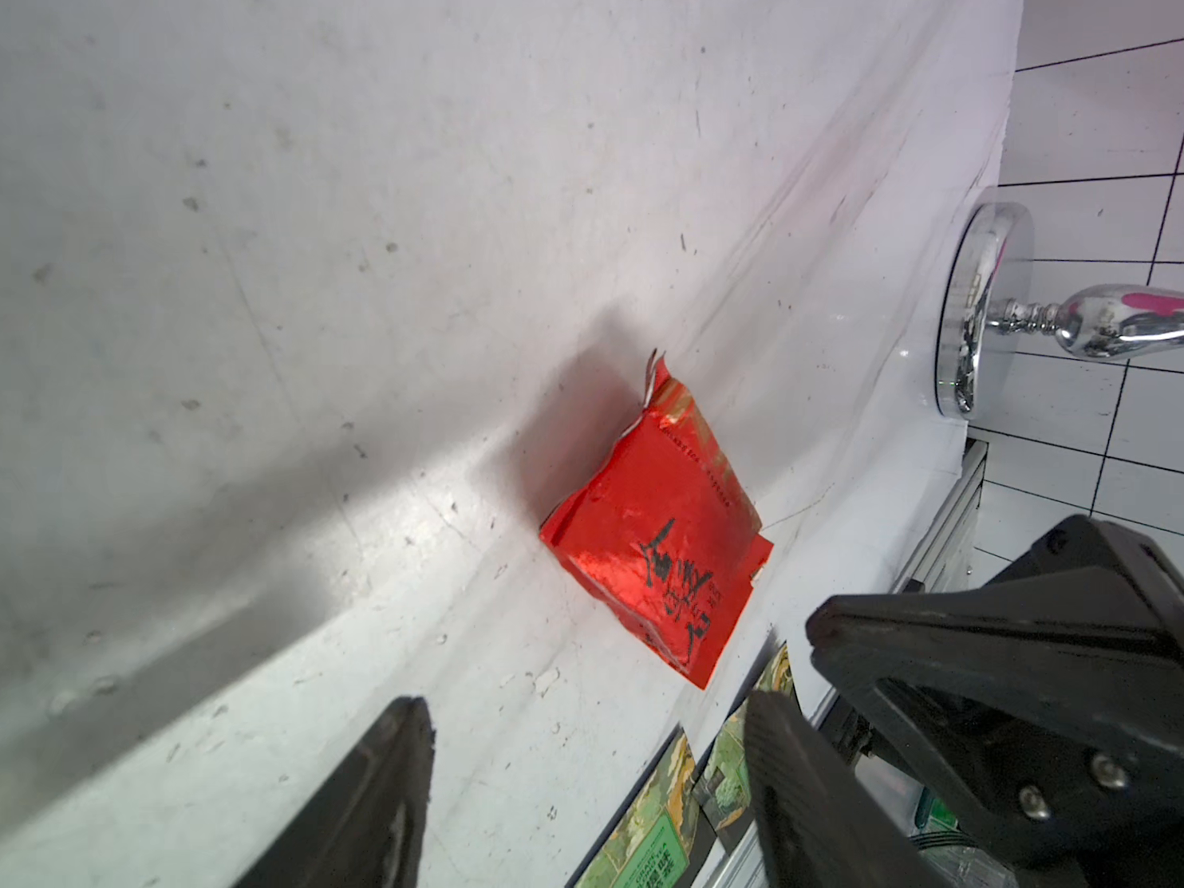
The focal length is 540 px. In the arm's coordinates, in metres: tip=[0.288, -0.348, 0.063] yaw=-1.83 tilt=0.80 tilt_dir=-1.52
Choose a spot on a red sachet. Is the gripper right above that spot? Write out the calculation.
Red sachet: pixel (656, 540)
Where the gripper would land: (445, 608)
Error right in the picture ≈ 0.044 m
Error up in the picture ≈ 0.011 m
Picture right, in the arm's axes = (cos(yaw), sin(yaw)) = (cos(-1.83), sin(-1.83)) = (-0.256, -0.967)
Picture up, in the arm's axes = (-sin(yaw), cos(yaw)) = (0.967, -0.256)
Move = error right × picture right + error up × picture up = 0.044 × (-0.256, -0.967) + 0.011 × (0.967, -0.256) = (-0.001, -0.045) m
Target = tip + move = (0.288, -0.348) + (-0.001, -0.045) = (0.287, -0.393) m
Distance to move = √((-0.001)² + (-0.045)²) = 0.045 m
Lined up (within 0.02 m)? 0.045 ≥ 0.02, so no
